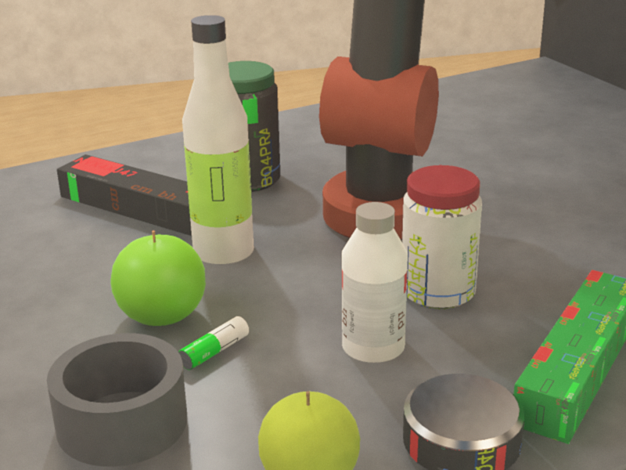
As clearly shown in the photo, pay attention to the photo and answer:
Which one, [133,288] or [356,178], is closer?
[133,288]

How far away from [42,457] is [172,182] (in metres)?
0.393

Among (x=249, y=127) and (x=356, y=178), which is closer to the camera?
(x=356, y=178)

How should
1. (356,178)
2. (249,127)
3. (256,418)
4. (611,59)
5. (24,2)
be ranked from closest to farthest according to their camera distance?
1. (256,418)
2. (356,178)
3. (249,127)
4. (611,59)
5. (24,2)

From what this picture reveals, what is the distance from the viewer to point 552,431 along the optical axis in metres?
0.726

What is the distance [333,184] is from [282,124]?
265 millimetres

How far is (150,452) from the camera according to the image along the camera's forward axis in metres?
0.716

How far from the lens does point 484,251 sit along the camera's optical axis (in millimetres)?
978

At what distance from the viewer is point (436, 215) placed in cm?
83.8

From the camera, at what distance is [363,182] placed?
3.261ft

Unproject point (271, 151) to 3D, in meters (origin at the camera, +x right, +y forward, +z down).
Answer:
(-0.045, 1.090, -0.091)

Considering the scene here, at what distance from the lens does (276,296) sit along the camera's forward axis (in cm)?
91.0

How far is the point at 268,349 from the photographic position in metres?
0.836

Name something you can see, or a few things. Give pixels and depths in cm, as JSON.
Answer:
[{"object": "box", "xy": [127, 192], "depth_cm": 103.9}, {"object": "jar", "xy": [441, 236], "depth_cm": 84.5}]

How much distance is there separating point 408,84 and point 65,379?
0.419m

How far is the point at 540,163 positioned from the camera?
115.8 cm

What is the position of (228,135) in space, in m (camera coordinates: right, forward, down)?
(-0.076, 0.905, -0.090)

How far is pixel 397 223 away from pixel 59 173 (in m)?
0.377
